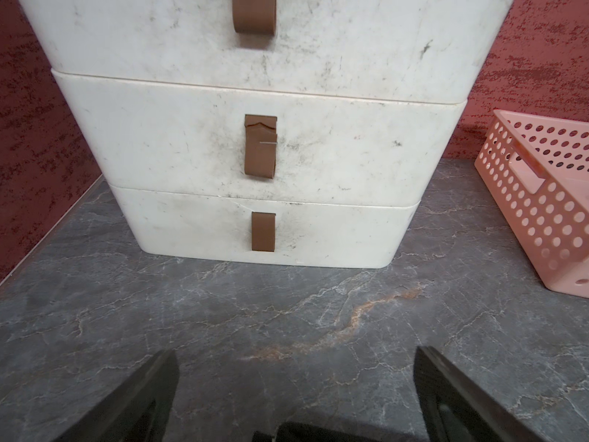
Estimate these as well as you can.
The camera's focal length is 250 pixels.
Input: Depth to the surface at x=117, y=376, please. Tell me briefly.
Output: I'd estimate 17.5 centimetres.
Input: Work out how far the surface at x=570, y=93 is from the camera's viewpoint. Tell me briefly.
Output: Roughly 39.7 centimetres.
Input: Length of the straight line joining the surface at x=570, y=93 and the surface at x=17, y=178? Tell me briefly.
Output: They're about 79.4 centimetres apart.
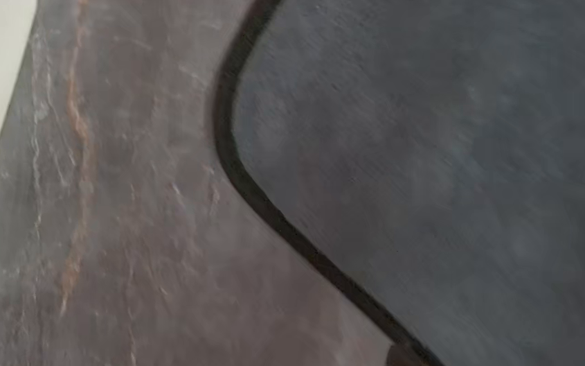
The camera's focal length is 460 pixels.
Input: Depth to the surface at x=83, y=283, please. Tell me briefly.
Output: I'd estimate 23.1 centimetres.
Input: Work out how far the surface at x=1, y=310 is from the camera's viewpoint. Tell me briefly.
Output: Roughly 26.1 centimetres.
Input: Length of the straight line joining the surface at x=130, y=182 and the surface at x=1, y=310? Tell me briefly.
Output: They're about 13.4 centimetres apart.
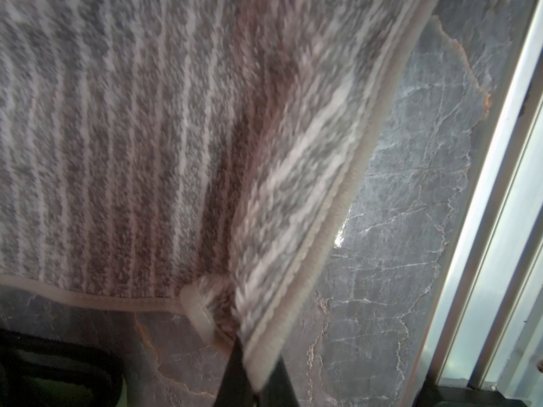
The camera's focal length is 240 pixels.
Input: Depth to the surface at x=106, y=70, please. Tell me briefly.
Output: I'd estimate 10.3 centimetres.
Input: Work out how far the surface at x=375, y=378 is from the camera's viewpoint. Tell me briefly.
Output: Roughly 16.5 centimetres.
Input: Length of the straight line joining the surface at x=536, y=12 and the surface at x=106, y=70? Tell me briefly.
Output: They're about 19.5 centimetres apart.
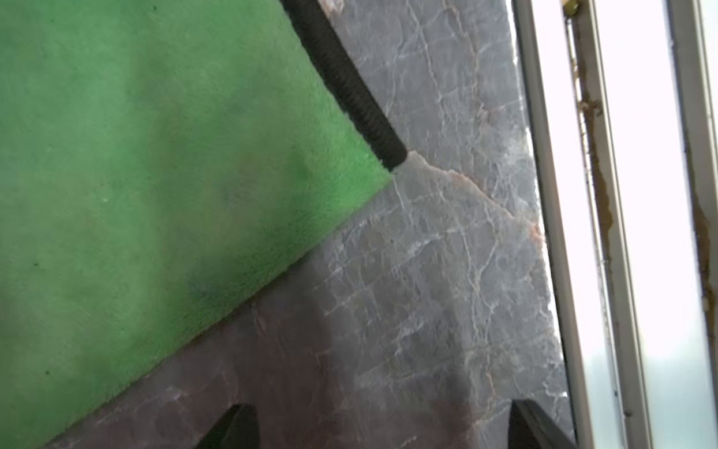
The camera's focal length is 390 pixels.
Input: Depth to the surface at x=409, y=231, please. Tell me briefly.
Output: I'd estimate 12.8 centimetres.
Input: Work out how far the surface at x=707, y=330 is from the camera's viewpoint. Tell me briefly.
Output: Roughly 11.8 centimetres.
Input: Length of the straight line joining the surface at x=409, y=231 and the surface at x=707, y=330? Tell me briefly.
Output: They're about 9.9 centimetres apart.
